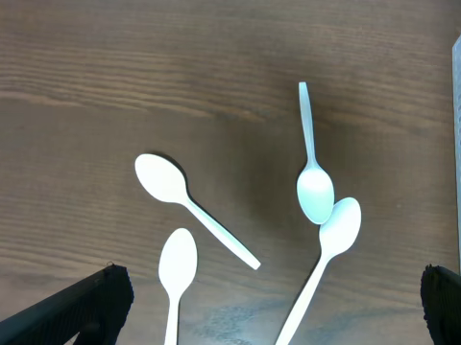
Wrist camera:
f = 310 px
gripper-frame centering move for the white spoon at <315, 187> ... 1.7in right, 3.2in down
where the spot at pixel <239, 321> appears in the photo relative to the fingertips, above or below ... below
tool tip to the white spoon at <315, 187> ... 8.9in
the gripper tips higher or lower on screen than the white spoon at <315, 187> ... lower
